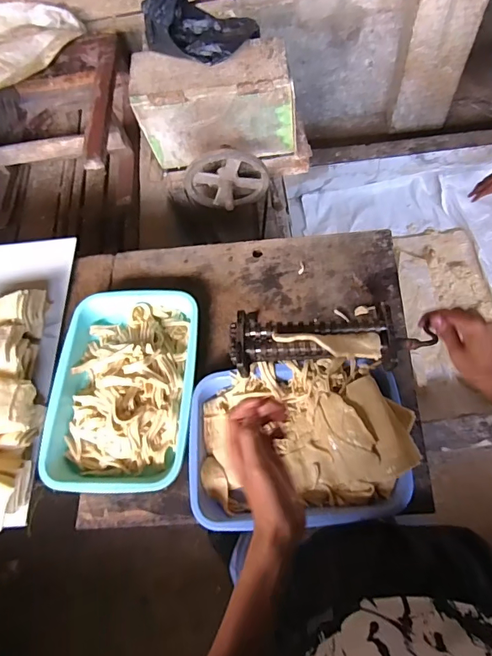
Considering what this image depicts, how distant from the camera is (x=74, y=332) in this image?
78.1 cm

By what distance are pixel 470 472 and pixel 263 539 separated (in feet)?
3.827

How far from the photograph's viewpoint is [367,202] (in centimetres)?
171.0

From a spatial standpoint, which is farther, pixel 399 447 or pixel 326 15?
pixel 326 15

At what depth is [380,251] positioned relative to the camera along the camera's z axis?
2.490 ft

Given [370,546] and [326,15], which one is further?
[326,15]

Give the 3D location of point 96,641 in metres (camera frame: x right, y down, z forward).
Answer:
(-0.436, 0.927, 1.447)

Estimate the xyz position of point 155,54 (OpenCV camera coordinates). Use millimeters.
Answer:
(-198, -610, 927)

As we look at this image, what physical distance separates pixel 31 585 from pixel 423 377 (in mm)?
1429

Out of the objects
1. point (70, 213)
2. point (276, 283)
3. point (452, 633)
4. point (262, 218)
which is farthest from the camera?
point (70, 213)

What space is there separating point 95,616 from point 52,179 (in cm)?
138.5

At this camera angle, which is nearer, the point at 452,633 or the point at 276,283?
the point at 452,633

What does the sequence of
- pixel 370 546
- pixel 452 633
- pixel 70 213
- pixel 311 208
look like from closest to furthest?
pixel 452 633, pixel 370 546, pixel 70 213, pixel 311 208

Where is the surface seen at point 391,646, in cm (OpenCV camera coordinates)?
(11.7, 24.8, 35.3)

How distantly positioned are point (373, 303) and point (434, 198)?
1234 mm

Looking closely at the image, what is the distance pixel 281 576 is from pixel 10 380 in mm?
513

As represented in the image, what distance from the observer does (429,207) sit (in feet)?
5.532

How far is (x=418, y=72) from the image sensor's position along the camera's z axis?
1538mm

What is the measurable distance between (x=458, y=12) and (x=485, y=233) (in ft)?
2.612

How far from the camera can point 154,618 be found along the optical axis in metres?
1.393

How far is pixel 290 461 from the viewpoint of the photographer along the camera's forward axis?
66.4cm

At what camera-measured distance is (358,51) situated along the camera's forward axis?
5.238 ft

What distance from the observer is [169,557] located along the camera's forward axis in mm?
1457
